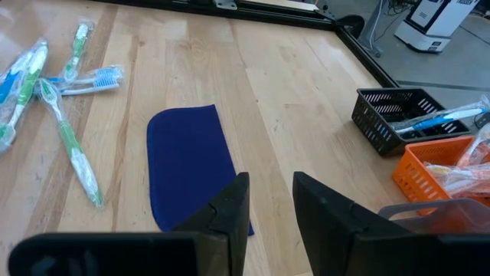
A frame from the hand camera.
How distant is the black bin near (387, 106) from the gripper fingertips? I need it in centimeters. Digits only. 41.2
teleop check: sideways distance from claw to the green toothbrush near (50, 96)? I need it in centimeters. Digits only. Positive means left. 25.3
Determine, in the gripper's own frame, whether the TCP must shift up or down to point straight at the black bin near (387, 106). down
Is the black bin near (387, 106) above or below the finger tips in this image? above
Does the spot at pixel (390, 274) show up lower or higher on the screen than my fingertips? lower
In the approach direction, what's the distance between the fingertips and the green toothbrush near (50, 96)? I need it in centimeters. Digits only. 20.7
